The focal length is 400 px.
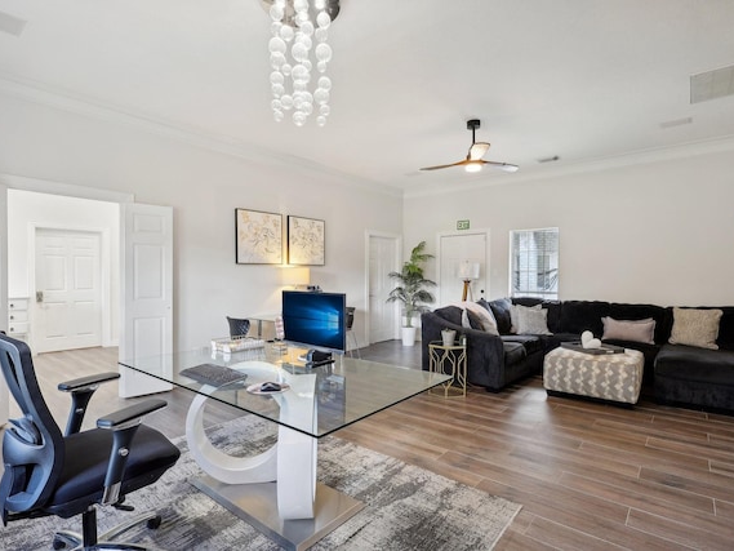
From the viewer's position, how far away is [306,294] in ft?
8.20

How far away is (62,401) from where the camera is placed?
4067 millimetres

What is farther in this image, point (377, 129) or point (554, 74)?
point (377, 129)

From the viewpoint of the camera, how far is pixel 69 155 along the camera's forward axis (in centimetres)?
373

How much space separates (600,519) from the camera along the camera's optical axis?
208cm

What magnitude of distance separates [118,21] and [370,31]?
5.34ft

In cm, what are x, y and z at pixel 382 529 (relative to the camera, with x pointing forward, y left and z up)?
(201, -8, -127)

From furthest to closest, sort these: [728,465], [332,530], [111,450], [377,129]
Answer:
[377,129] → [728,465] → [332,530] → [111,450]

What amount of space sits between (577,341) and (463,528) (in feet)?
12.2

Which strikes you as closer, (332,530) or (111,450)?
(111,450)

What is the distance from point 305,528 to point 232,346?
1.29 metres

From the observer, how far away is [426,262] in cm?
758

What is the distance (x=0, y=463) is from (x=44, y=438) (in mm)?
1933

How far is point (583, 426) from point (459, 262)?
4.00 m

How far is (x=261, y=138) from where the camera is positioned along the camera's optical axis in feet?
16.1

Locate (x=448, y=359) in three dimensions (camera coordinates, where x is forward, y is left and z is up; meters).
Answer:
(4.49, -0.92, -0.94)

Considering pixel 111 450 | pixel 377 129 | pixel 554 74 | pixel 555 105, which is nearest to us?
pixel 111 450

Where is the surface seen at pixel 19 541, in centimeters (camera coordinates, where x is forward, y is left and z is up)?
(196, 165, -127)

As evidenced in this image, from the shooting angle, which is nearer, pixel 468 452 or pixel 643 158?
pixel 468 452

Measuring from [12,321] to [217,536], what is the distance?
647 cm

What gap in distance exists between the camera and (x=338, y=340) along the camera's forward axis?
234 centimetres

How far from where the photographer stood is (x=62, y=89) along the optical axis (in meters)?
3.60

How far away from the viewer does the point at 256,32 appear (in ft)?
8.99
